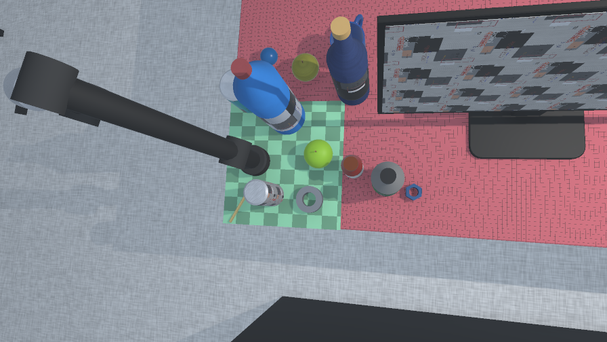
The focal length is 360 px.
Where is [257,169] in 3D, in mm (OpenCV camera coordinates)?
(-107, -2, 841)

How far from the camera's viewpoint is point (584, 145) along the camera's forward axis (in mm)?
735

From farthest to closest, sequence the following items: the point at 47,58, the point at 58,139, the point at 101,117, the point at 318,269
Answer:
the point at 58,139 → the point at 318,269 → the point at 101,117 → the point at 47,58

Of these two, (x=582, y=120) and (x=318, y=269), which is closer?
(x=582, y=120)

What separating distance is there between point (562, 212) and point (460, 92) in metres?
0.37

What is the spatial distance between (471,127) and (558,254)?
882mm

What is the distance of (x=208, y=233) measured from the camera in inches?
63.27

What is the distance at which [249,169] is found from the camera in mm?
844

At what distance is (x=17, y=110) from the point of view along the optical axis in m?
0.65

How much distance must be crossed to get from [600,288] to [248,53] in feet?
4.71

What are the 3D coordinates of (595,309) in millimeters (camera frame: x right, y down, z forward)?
(1034, 490, 1284)

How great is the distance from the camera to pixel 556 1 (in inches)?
30.92

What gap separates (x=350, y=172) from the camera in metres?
0.76

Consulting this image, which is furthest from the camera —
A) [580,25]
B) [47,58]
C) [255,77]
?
[255,77]

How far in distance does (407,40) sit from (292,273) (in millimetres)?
1242

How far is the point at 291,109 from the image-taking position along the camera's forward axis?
746 mm

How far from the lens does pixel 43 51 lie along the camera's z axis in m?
1.90

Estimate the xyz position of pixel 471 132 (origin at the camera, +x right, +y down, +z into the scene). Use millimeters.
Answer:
(362, -82, 781)

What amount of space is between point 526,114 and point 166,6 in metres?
1.67

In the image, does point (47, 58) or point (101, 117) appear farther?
point (101, 117)

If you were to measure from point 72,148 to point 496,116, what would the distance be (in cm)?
186.3

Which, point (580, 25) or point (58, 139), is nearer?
point (580, 25)

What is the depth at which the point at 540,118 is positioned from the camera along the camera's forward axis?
0.76 meters
